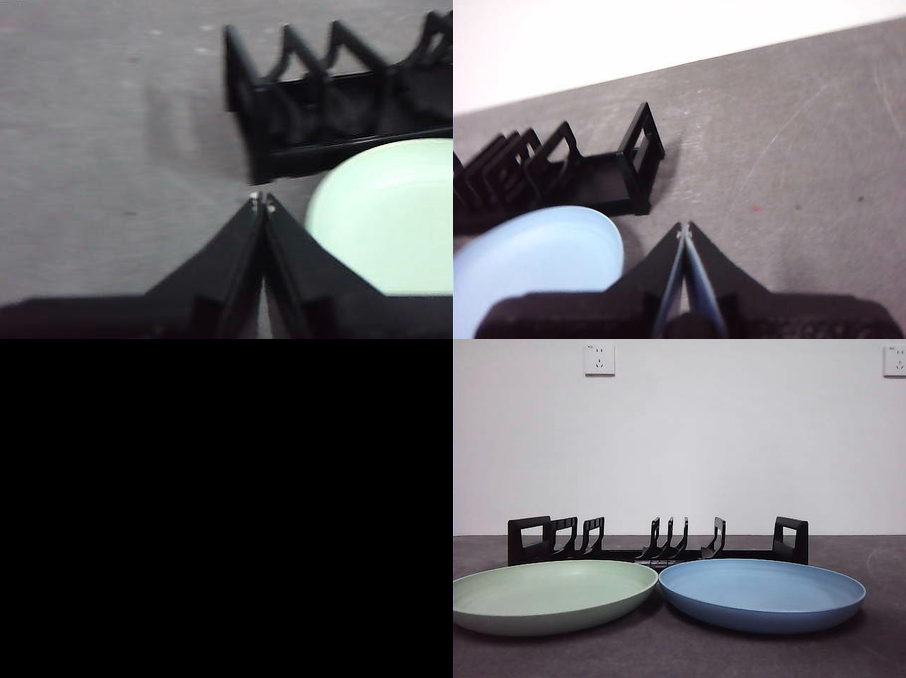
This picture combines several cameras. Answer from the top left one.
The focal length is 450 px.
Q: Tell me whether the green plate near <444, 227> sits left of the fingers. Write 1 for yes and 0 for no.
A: 0
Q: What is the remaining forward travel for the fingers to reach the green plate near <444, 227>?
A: About 13.3 centimeters
